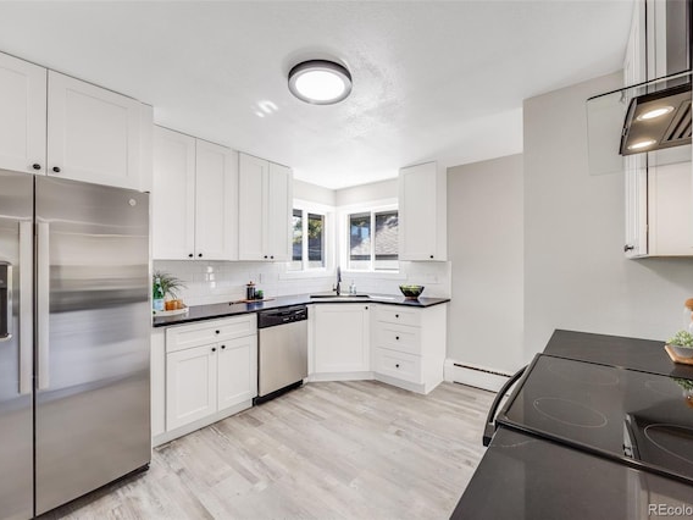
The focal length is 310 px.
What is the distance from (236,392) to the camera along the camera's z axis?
264 cm

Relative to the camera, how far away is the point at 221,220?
2873 millimetres

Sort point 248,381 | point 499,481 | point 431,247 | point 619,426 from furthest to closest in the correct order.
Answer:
point 431,247
point 248,381
point 619,426
point 499,481

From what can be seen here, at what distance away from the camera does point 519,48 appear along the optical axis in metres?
1.62

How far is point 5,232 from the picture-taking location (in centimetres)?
145

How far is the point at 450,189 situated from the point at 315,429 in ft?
9.40

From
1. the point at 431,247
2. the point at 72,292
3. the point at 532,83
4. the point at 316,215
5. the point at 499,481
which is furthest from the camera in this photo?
the point at 316,215

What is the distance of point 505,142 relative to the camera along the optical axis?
2891mm

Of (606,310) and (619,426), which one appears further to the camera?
(606,310)

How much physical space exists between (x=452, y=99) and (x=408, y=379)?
2576mm

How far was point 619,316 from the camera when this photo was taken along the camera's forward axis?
5.98 feet

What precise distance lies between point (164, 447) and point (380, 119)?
2941 millimetres

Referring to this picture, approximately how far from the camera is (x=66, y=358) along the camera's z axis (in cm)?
162

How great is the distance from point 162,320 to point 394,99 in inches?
89.5

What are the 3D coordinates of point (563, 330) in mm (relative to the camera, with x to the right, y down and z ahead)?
(1346, 438, 1961)

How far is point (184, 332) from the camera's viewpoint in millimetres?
2290

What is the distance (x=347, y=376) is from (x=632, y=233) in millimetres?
2807

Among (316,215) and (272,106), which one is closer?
(272,106)

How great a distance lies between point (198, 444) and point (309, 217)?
2.99 m

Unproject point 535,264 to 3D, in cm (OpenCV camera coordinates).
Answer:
(126, 3, 210)

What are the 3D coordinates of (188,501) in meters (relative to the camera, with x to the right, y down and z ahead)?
(-0.90, 1.36, 1.71)

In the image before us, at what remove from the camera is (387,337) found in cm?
339

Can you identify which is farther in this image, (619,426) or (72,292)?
(72,292)
